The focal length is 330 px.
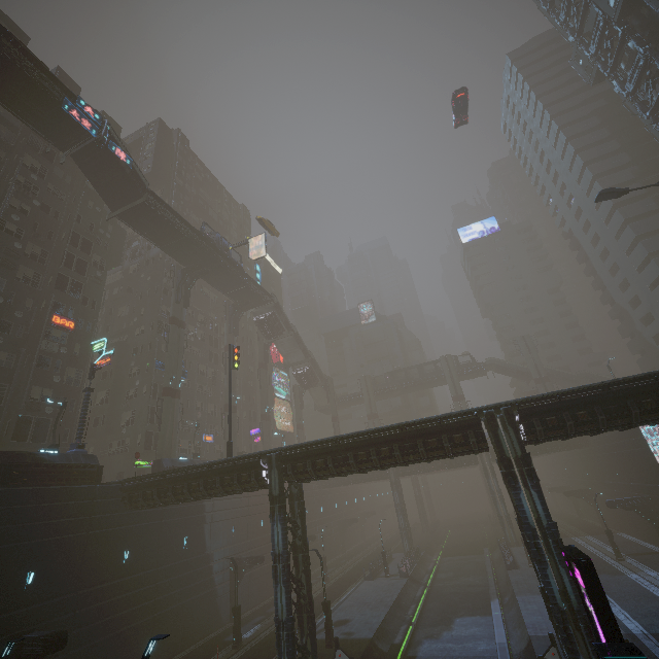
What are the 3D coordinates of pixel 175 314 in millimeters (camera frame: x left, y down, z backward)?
(19155, -1858, -41000)

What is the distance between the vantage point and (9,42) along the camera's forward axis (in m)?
24.4

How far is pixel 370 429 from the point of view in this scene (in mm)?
18281

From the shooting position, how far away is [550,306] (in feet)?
244

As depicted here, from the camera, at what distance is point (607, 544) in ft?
122

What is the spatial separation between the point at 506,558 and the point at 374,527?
45.4m

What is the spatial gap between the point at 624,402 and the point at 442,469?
37.3 meters

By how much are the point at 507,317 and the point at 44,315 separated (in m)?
82.8

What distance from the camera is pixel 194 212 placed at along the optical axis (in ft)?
208

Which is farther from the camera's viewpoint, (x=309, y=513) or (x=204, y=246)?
(x=309, y=513)

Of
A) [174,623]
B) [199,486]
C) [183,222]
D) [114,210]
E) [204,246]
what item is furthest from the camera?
[204,246]

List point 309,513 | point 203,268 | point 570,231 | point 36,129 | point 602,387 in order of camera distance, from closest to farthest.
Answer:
point 602,387 < point 36,129 < point 203,268 < point 309,513 < point 570,231

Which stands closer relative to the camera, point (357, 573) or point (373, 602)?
point (373, 602)

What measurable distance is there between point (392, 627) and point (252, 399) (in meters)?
41.9

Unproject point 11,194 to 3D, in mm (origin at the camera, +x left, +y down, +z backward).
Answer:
(30850, -13150, -32000)

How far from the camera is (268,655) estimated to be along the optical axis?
22516mm

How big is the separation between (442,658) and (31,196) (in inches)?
2082

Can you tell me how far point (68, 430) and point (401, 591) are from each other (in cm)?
3624

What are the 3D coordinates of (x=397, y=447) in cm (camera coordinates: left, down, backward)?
(-379, 652, -1822)

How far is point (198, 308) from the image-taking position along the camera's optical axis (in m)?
60.4

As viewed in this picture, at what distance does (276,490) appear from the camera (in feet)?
66.8

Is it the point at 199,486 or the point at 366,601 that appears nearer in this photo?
the point at 199,486

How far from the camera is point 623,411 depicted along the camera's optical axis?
15273 millimetres
